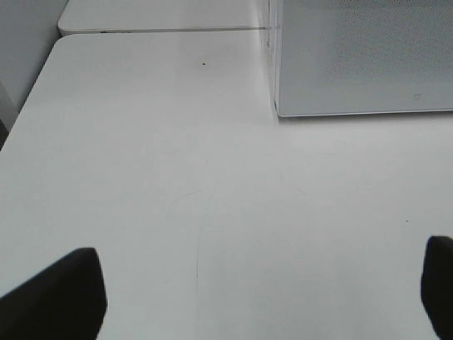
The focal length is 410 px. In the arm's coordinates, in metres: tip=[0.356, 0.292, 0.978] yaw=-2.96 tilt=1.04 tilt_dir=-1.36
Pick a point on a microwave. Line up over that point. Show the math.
Microwave: at (399, 58)
Where the gripper would land: below the picture
Gap right in the picture ≈ 0.150 m
Gap up in the picture ≈ 0.351 m
Picture right, in the arm's axes = (cos(yaw), sin(yaw)) = (cos(-2.96), sin(-2.96)) = (-0.984, -0.181)
Picture up, in the arm's axes = (-sin(yaw), cos(yaw)) = (0.181, -0.984)
Move = gap right * picture right + gap up * picture up = 0.150 * (-0.984, -0.181) + 0.351 * (0.181, -0.984) = (-0.084, -0.373) m
Goal = tip + move = (0.356, 0.292) + (-0.084, -0.373) = (0.272, -0.081) m
Distance to move = sqrt((-0.084)^2 + (-0.373)^2) = 0.382 m
Lined up before moving (within 0.02 m)? 0.382 >= 0.02, so no
